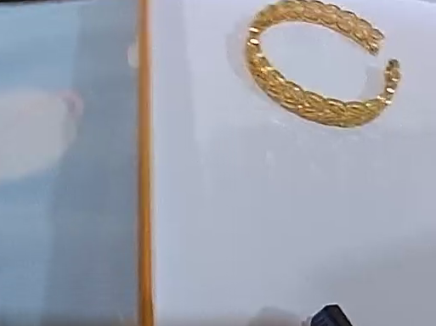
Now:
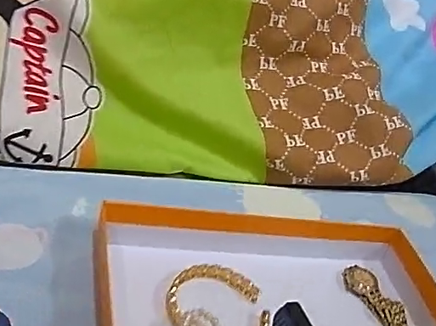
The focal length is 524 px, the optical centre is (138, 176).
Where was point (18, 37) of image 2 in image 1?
out of view
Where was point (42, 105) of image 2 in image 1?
out of view
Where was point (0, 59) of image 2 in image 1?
out of view
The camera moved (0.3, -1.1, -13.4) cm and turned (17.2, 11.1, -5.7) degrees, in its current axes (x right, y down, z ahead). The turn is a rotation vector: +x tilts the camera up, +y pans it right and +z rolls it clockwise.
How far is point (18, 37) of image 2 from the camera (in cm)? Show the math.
In image 1: out of view, so can't triangulate
Estimated depth ≈ 36.7 cm
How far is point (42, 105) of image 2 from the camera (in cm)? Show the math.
In image 1: out of view, so can't triangulate
Estimated depth ≈ 36.8 cm
